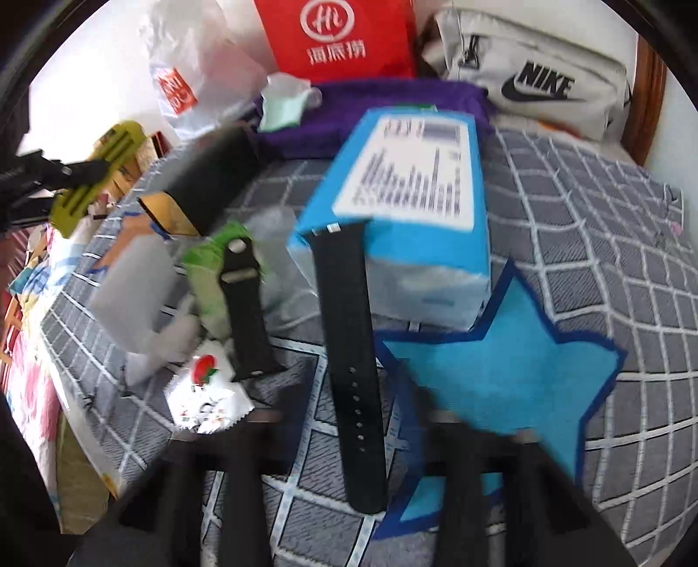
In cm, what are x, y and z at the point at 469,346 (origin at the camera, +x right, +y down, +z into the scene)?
(6.0, 2.6, 13.0)

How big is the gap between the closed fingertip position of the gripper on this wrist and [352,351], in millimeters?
35

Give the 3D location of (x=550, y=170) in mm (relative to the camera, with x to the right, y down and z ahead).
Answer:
(196, -126, 194)

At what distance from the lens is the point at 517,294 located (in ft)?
0.465

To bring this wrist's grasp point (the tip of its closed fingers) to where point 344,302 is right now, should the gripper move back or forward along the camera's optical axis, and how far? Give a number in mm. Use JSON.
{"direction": "back", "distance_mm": 29}

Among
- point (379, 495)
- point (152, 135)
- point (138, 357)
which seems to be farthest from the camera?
point (152, 135)

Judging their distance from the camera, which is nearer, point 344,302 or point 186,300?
point 344,302

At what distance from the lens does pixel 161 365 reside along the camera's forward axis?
0.492 ft

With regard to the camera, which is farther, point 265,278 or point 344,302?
point 265,278

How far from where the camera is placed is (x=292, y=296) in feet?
0.539

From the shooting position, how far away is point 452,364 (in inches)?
4.99

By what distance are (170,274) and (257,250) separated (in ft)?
0.300

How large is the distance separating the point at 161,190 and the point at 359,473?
246 mm

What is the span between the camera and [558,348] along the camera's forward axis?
0.115m

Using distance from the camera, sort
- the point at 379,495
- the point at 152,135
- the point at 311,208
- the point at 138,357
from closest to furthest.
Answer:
the point at 379,495, the point at 311,208, the point at 138,357, the point at 152,135

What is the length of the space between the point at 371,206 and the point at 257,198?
0.536 ft

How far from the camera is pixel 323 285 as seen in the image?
0.333ft

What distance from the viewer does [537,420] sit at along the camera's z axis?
0.100 m

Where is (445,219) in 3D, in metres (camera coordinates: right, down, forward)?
(0.039, -0.033, 0.106)

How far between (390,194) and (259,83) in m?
0.441

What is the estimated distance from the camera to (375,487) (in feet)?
0.301

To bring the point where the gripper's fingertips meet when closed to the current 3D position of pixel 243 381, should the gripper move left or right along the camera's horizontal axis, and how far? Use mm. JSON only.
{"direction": "left", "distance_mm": 64}

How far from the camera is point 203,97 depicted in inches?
12.12

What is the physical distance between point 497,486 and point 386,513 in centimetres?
5.3

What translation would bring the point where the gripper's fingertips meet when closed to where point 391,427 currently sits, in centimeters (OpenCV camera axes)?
(1.7, 2.6, -1.1)

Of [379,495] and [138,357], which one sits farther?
[138,357]

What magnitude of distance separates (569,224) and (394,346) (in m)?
0.167
